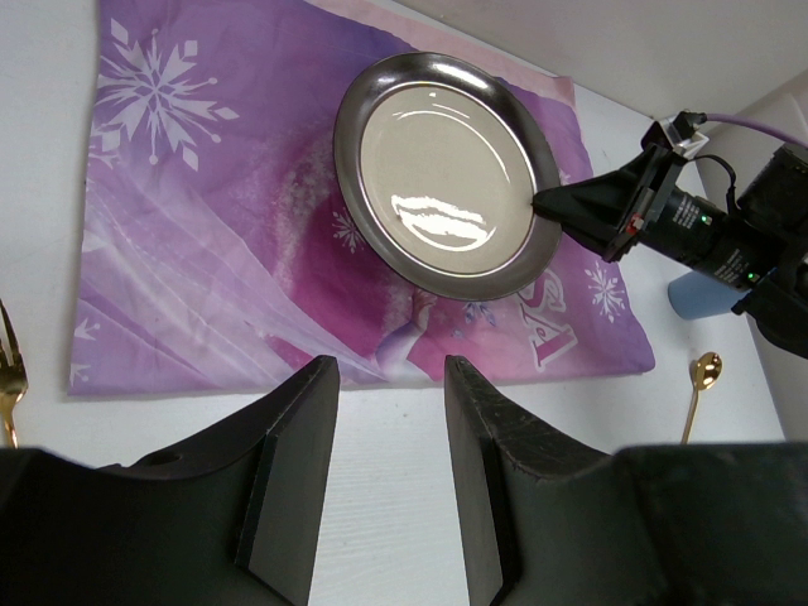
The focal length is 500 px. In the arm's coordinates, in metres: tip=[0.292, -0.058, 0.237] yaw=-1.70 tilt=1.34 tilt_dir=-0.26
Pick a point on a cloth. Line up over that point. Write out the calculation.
Cloth: pixel (231, 270)
Spot straight below the gripper: (233, 453)
Error right in the image ≈ -0.021 m
Error up in the image ≈ 0.127 m
Image right, in the arm's axes = (cos(yaw), sin(yaw)) = (cos(-1.70), sin(-1.70)) = (-0.129, -0.992)
Image up, in the arm's axes = (-sin(yaw), cos(yaw)) = (0.992, -0.129)
Move = error right * image right + error up * image up = -0.021 * (-0.129, -0.992) + 0.127 * (0.992, -0.129) = (0.129, 0.004) m
Target = tip + move = (0.292, -0.058) + (0.129, 0.004) = (0.421, -0.054) m
Length of the move = sqrt(0.129^2 + 0.004^2) = 0.129 m
Already lined up (within 0.02 m)? 0.129 >= 0.02, so no
